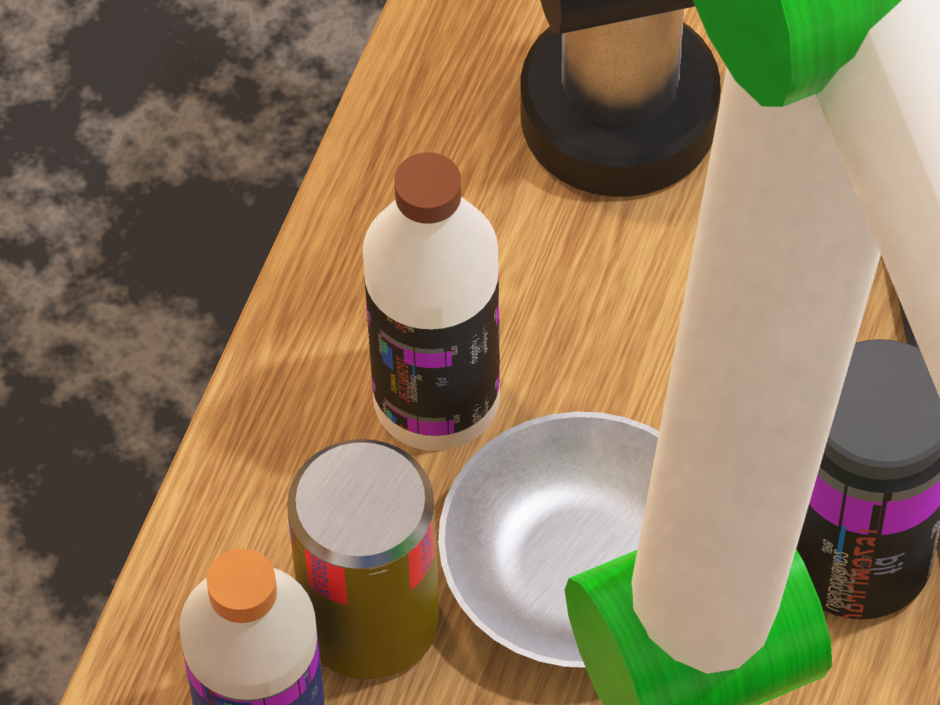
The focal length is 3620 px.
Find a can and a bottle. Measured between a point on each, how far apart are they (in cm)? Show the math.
Can: pixel (366, 556), depth ≈ 160.4 cm
Bottle: pixel (251, 636), depth ≈ 158.5 cm
Gap across the image ≈ 6.1 cm
Depth gap = 160.4 − 158.5 = 1.9 cm
Distance = √(gap across the image² + depth gap²) = √(6.1² + 1.9²) = 6.4 cm
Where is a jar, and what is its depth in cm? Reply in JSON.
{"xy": [876, 486], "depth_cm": 160.7}
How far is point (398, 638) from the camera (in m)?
1.67
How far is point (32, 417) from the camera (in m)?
2.71
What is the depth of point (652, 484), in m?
1.38
